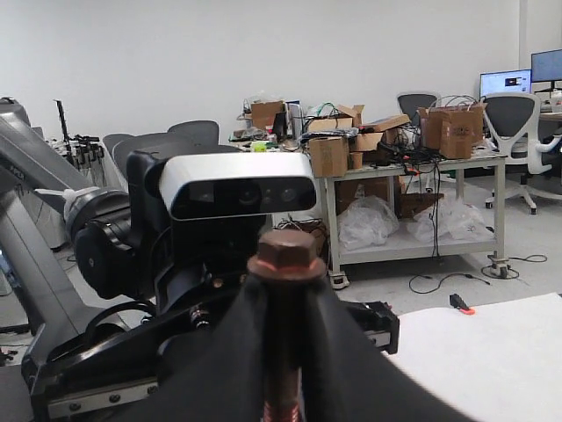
**Question:** Compare the depth of the spot at pixel [367, 144] and the spot at pixel [522, 371]; which is closer to the camera? Reply in plain English.
**Answer:** Out of the spot at pixel [367, 144] and the spot at pixel [522, 371], closest to the camera is the spot at pixel [522, 371].

**Question:** What distance separates the spot at pixel [548, 149] from the spot at pixel [63, 61]? Reply in plain English.
**Answer:** distance from the spot at pixel [548, 149] to the spot at pixel [63, 61] is roughly 3.57 m

**Question:** Of the spot at pixel [10, 38] and the spot at pixel [136, 138], which lies nearer to the camera? Reply in plain English.
**Answer:** Of the spot at pixel [10, 38] and the spot at pixel [136, 138], nearest the camera position is the spot at pixel [136, 138].

**Question:** Less than 7 m from the camera: is that where the spot at pixel [63, 61] is?
**Answer:** yes

**Question:** please estimate depth for the spot at pixel [548, 149]
Reply in plain English.
**Answer:** The spot at pixel [548, 149] is at a depth of 2.90 m.

**Question:** camera to the spot at pixel [170, 25] distance pls
Reply in plain English.
**Answer:** The range from the camera to the spot at pixel [170, 25] is 3.35 m.

**Question:** How much distance lies between the spot at pixel [522, 371] and the spot at pixel [10, 38], point to point? Reply in plain English.
**Answer:** Measured point to point, the spot at pixel [522, 371] and the spot at pixel [10, 38] are 3.85 m apart.

**Question:** How far apart, point to point, are the spot at pixel [136, 138] and the spot at pixel [170, 25]? Reply in plain English.
**Answer:** Measured point to point, the spot at pixel [136, 138] and the spot at pixel [170, 25] are 1.60 m apart.

